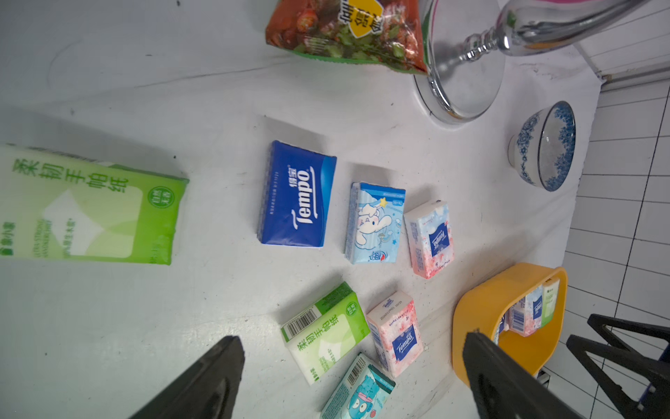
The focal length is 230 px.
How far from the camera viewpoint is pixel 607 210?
55.4 cm

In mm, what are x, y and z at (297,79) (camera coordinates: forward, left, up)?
(197, 41, 103)

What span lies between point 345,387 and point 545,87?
533 millimetres

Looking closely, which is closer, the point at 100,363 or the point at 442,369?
the point at 100,363

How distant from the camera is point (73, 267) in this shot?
14.6cm

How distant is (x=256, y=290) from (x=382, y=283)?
142mm

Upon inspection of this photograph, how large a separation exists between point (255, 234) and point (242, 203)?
0.027 metres

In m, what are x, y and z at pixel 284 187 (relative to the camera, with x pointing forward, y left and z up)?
(0.176, 0.046, 0.016)

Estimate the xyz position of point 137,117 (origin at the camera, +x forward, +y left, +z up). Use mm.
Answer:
(151, 134, 56)

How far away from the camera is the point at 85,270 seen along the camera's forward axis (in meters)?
0.149

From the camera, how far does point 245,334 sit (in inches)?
8.08

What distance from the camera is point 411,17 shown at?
17.1 centimetres

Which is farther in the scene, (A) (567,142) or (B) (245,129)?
(A) (567,142)

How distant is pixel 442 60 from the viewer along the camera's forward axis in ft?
0.813

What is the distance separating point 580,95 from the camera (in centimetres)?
48.1

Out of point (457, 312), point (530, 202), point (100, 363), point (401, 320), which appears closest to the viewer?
point (100, 363)

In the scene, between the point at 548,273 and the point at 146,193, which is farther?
the point at 548,273

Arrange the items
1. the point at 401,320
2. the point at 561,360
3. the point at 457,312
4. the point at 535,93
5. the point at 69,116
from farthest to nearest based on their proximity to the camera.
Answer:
the point at 561,360, the point at 535,93, the point at 457,312, the point at 401,320, the point at 69,116

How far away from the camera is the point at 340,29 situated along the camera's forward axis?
0.169m

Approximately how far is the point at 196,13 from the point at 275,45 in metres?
0.053

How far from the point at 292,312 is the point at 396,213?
136mm

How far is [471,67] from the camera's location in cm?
26.8

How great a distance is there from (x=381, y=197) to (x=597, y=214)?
0.664 metres
